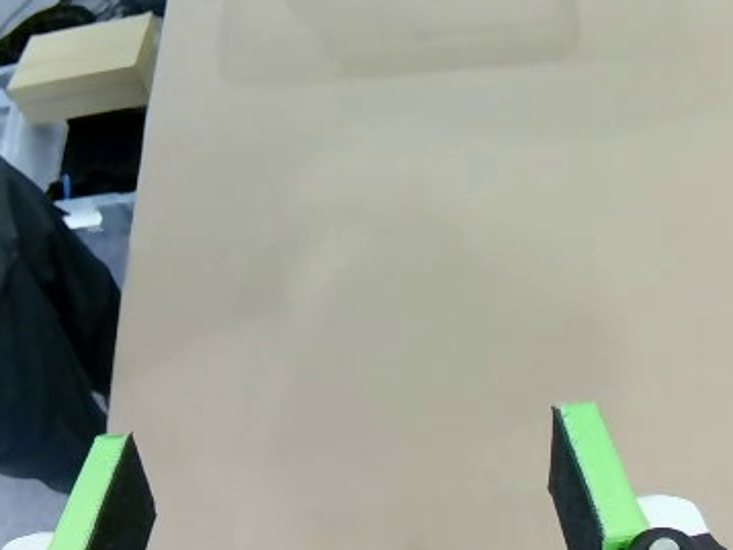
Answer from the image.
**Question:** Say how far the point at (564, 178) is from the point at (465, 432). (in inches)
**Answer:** approx. 8.6 inches

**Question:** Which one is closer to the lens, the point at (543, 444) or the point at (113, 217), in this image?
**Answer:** the point at (543, 444)

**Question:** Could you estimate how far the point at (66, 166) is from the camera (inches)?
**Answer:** approx. 64.6 inches

